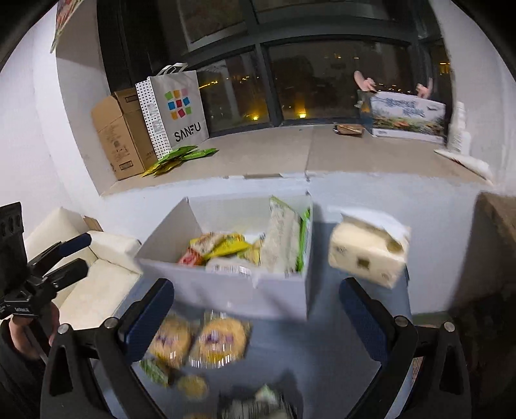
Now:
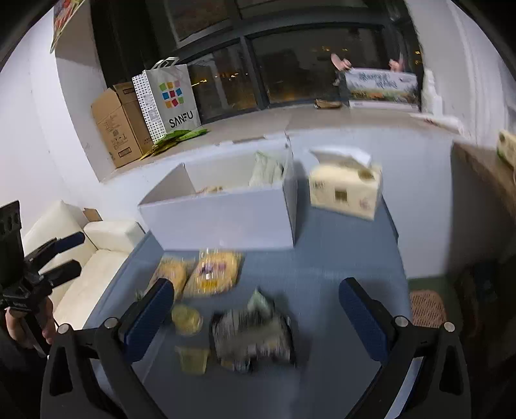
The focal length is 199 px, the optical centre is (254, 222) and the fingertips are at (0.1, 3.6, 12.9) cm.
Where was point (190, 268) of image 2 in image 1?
[194, 331]
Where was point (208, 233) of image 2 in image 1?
[215, 295]
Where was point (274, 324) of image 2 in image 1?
[282, 414]
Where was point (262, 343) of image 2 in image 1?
out of view
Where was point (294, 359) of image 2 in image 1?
out of view
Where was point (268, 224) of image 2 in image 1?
[282, 303]
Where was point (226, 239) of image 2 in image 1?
[234, 302]
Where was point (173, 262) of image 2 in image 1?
[176, 320]
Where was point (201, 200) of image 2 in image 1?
[209, 274]
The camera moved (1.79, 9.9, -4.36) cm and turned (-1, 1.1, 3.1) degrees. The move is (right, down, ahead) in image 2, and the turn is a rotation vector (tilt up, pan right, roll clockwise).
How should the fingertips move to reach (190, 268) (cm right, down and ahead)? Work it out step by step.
Same point in image 1: (194, 331)
Lens distortion: too large to triangulate
Depth ~ 31.9 cm
Right of the camera ~ -10.9 cm
Down from the camera ~ 7.8 cm
From the fingertips = (right, down, depth) - fingertips = (-10.9, 7.8, 31.9) - (0.1, 3.6, 12.9) = (-11.0, 4.2, 19.0) cm
Would the fingertips close on that exact spot? no
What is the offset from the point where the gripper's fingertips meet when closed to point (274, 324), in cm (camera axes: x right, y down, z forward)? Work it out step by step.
Same point in image 1: (282, 414)
Lens distortion: too large to triangulate
Depth ~ 18.6 cm
Right of the camera ~ 2.1 cm
Down from the camera ~ 10.6 cm
From the fingertips = (right, down, depth) - fingertips = (2.1, 10.6, 18.6) - (0.1, 3.6, 12.9) = (2.0, 7.0, 5.7) cm
Would the fingertips close on that exact spot? no
